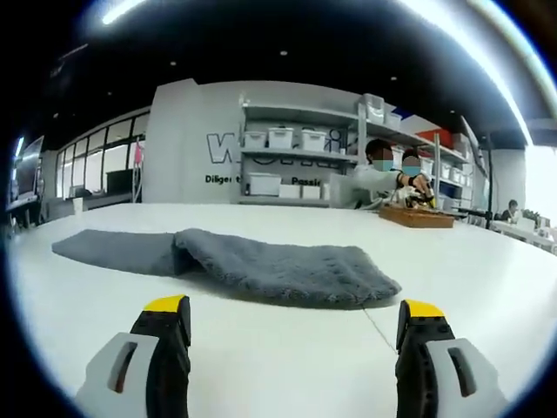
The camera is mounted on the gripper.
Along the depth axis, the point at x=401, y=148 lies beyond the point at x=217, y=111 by 1.4 feet.
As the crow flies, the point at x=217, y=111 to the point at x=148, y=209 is 7.5 feet.
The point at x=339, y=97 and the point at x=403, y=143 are 4.4 feet apart.
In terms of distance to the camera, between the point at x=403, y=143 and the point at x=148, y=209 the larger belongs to the point at x=403, y=143.
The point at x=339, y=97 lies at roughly 8.2 feet from the camera.
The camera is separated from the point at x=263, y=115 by 7.1 feet.
